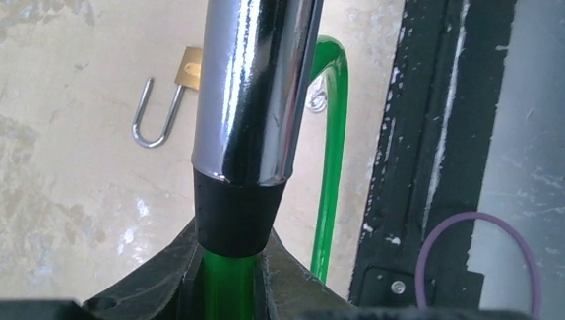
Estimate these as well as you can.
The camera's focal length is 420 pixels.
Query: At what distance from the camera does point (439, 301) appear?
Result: 44.6 centimeters from the camera.
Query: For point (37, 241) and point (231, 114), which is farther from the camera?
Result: The farther one is point (37, 241).
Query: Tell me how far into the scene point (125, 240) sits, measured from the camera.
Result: Roughly 48.5 centimeters.
